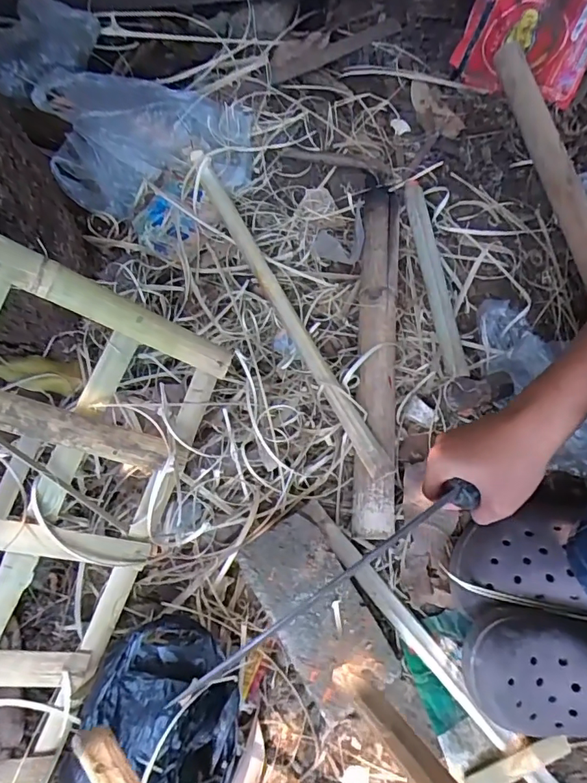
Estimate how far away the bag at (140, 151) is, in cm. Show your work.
Opposite edges: (31, 98), (252, 126)
Real size ≈ 28.3 cm
Size in pixels = √((252 - 31)² + (126 - 98)²) = 223 px
Focal length ≈ 480 px
Depth = focal length × real size / size in pixels = 480 × 28.3 / 223 = 60.9 cm
